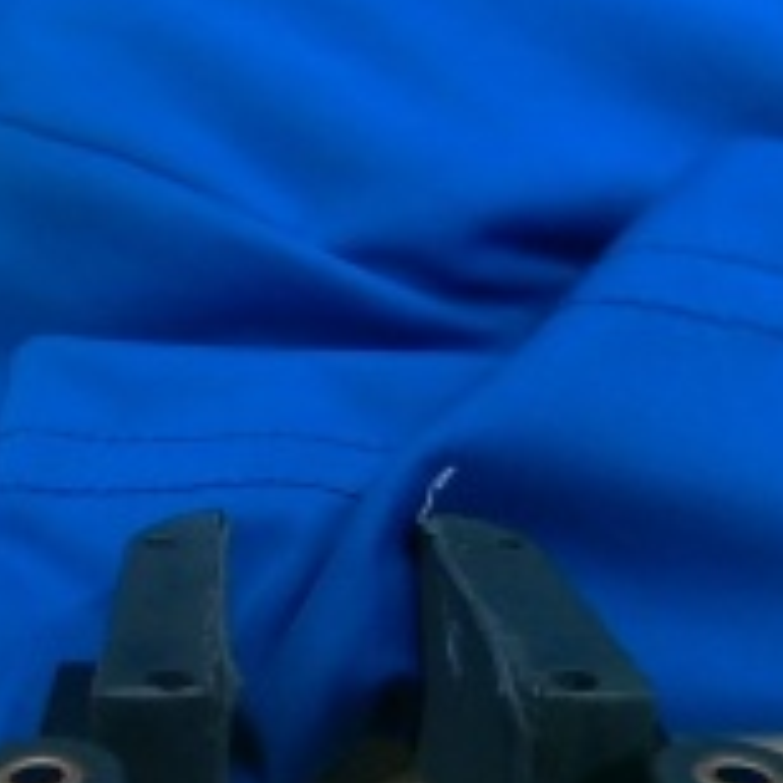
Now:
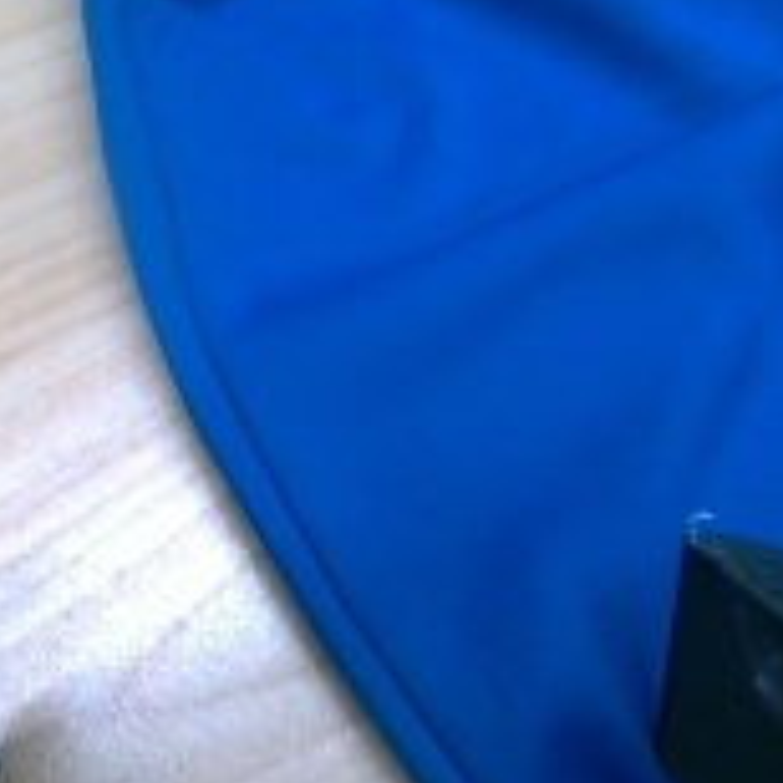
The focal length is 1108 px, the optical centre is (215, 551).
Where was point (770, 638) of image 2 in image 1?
on the gripper
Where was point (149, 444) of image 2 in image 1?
out of view
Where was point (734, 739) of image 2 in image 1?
on the gripper
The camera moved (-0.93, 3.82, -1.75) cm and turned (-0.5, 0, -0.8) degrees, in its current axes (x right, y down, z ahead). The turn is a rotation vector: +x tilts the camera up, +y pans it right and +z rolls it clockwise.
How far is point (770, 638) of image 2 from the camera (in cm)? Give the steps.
Match in image 1: it moves with the camera, so can't triangulate
Estimated depth ~ 7.9 cm
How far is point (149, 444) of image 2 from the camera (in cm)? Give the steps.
Match in image 1: out of view, so can't triangulate
Estimated depth ~ 12.6 cm
